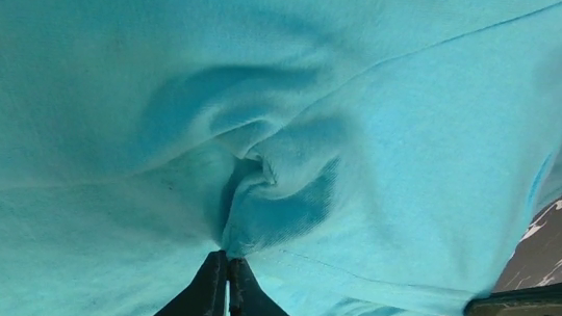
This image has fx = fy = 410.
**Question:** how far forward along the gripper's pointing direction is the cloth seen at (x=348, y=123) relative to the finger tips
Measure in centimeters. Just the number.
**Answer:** 2.8

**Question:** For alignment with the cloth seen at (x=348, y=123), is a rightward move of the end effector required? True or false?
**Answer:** True

